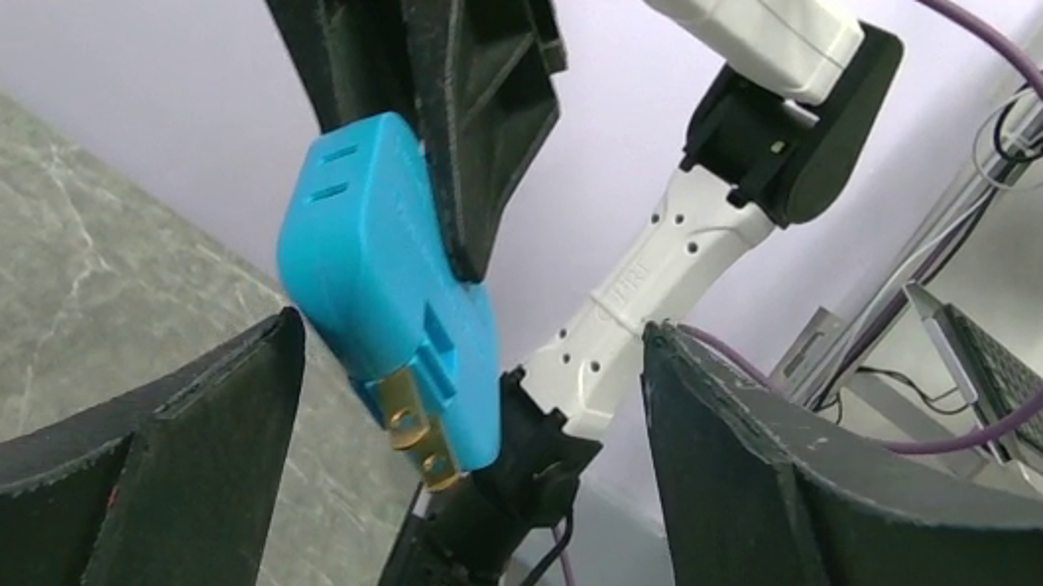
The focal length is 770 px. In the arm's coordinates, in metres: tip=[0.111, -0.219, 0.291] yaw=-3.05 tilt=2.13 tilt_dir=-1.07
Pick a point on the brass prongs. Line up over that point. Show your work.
Brass prongs: at (426, 425)
Going straight down, the gripper lands at: (461, 347)
Offset right in the image ≈ 0.001 m
Offset up in the image ≈ -0.016 m
Image right, in the arm's axes = (cos(yaw), sin(yaw)) = (cos(-3.05), sin(-3.05)) = (-0.996, -0.091)
Image up, in the arm's axes = (-sin(yaw), cos(yaw)) = (0.091, -0.996)
Move = offset right × image right + offset up × image up = 0.001 × (-0.996, -0.091) + (-0.016) × (0.091, -0.996) = (-0.002, 0.016) m
Goal = tip + move = (0.111, -0.219) + (-0.002, 0.016) = (0.109, -0.203) m
Length of the move = √((-0.002)² + 0.016²) = 0.016 m
Lined up to begin with (within 0.02 m)? 0.016 < 0.02, so yes
